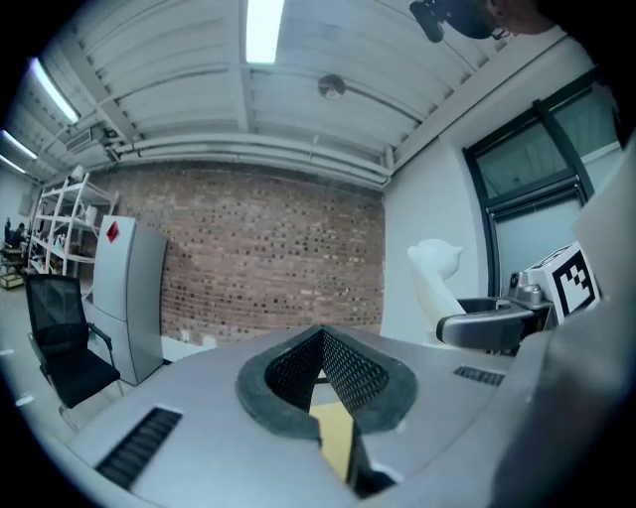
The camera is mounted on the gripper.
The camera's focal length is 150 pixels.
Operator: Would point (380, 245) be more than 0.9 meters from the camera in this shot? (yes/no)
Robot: Yes
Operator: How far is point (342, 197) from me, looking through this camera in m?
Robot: 1.83
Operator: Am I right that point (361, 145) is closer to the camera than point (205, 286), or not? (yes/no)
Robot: No
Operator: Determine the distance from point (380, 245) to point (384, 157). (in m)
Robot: 1.17
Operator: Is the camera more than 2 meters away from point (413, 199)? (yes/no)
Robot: No
